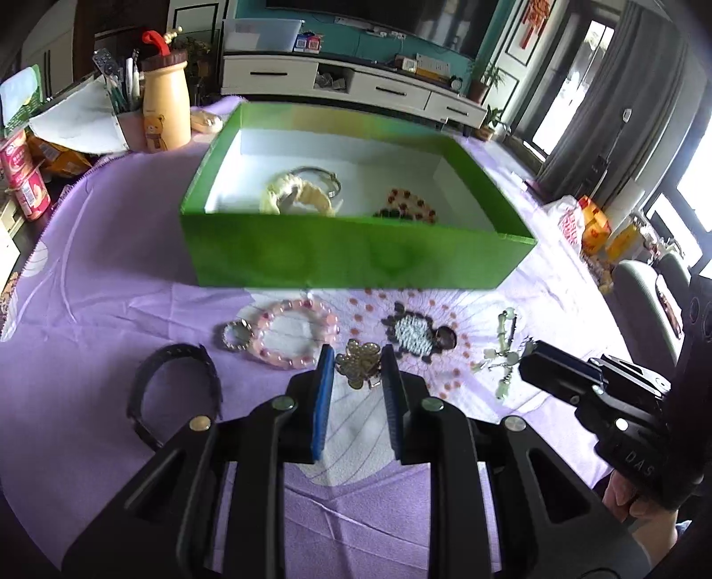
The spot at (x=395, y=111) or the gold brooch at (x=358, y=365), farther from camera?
The spot at (x=395, y=111)
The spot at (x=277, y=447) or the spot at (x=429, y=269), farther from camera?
The spot at (x=429, y=269)
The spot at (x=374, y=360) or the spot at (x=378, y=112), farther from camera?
The spot at (x=378, y=112)
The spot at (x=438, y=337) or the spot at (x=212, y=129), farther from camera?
The spot at (x=212, y=129)
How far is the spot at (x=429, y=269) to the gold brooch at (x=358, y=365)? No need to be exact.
11 cm
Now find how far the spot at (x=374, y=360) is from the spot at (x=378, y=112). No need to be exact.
204 cm
